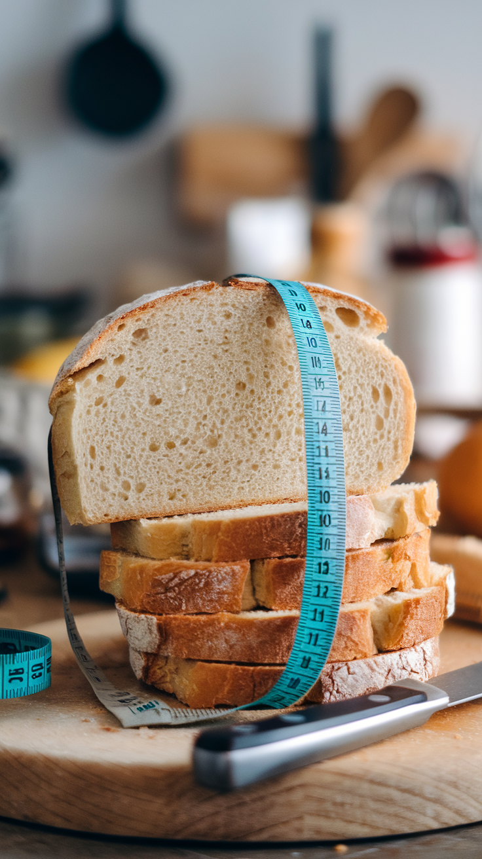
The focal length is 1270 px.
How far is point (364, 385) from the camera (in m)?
0.544
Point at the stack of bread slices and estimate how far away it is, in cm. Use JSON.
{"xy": [243, 492], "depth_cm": 53.3}
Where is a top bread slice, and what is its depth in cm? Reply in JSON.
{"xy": [217, 402], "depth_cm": 52.8}
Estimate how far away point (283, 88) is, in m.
1.182
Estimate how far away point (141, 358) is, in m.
0.518
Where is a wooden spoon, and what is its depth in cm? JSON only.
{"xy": [377, 133], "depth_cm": 109.9}
